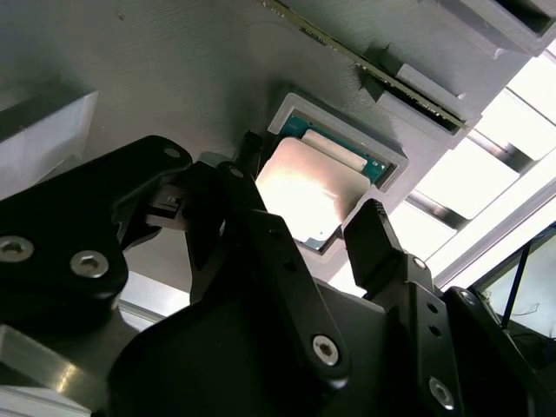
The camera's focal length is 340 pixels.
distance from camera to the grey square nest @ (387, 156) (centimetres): 14
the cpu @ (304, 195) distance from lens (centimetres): 15
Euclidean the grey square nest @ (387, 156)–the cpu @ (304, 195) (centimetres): 4
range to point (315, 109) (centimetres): 13
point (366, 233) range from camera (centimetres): 14
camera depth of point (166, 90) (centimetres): 14
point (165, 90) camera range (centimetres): 14
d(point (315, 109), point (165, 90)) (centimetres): 6
